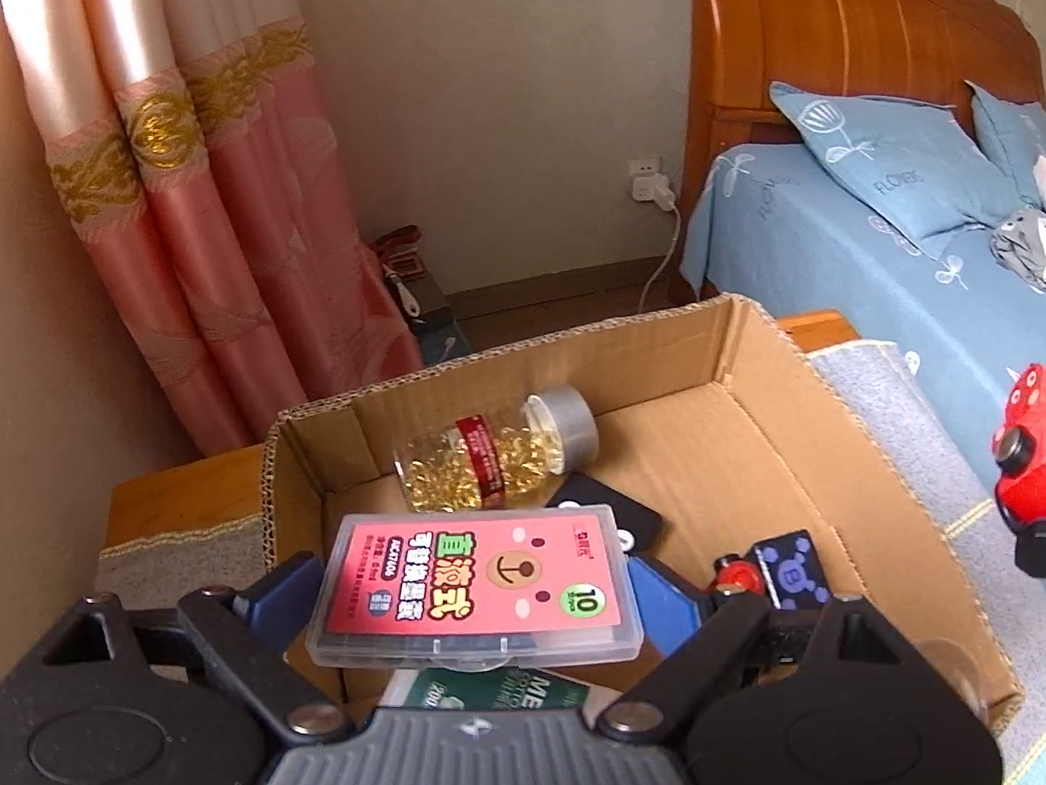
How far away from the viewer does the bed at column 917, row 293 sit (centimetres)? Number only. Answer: 54.1
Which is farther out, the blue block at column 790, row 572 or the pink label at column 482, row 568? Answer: blue block
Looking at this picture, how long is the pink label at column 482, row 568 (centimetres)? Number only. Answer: 7.5
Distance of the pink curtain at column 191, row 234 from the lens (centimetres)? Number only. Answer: 31.8
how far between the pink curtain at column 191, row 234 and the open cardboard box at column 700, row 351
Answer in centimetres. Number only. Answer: 33.4
